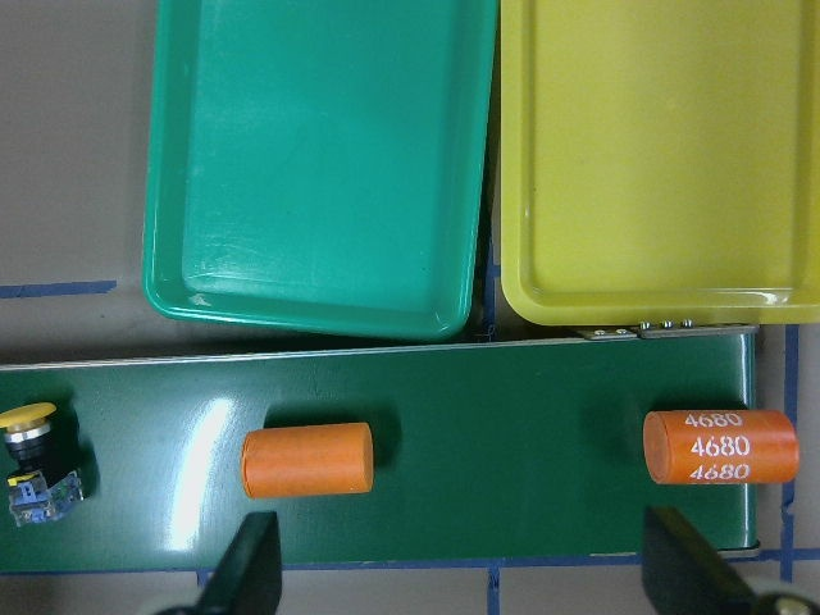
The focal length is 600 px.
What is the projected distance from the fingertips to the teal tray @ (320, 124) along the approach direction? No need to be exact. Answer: 13in
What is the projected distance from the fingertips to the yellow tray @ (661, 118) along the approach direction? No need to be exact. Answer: 12in
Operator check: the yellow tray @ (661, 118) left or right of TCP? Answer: Right
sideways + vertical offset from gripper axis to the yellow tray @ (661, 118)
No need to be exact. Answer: Right: 7in, up: 7in
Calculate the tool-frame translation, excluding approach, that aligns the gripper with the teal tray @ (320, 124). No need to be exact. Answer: Left: 3in, up: 7in
